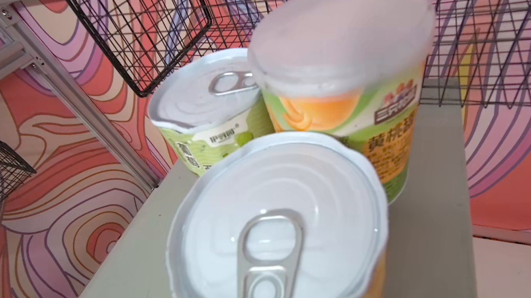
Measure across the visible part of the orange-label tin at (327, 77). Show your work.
True size ~ 7.1 cm
Opposite edges: (248, 61), (419, 96)
Size in the image = sqrt((419 - 248)**2 + (96 - 61)**2) = 175 px
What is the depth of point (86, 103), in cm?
59.8
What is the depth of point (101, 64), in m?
0.519
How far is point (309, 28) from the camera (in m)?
0.106
